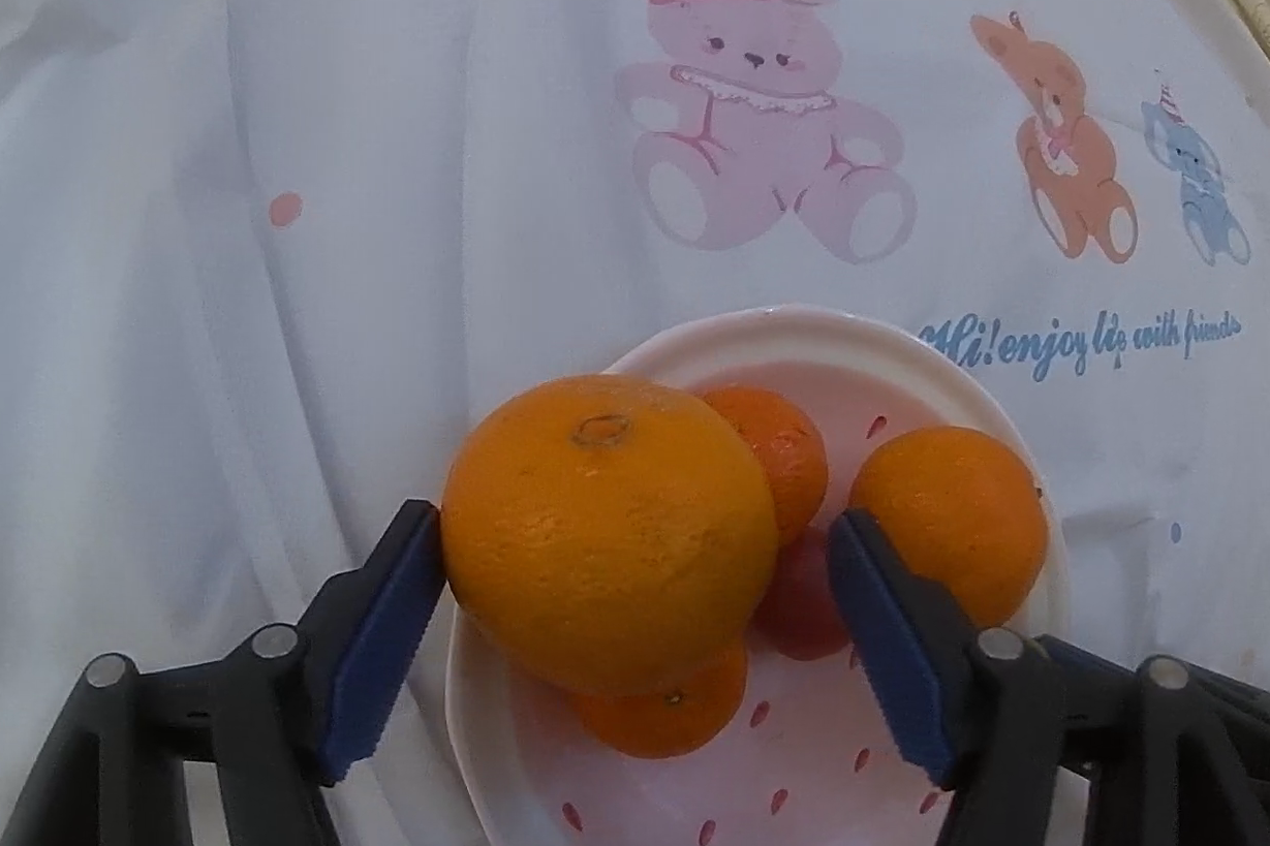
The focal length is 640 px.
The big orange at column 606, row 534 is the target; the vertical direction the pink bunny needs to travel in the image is down.
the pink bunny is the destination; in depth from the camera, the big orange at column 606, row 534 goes farther
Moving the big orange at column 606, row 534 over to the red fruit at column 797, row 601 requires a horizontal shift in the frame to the right.
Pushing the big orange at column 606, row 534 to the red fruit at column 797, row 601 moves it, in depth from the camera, farther
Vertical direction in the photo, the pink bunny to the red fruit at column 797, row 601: down.
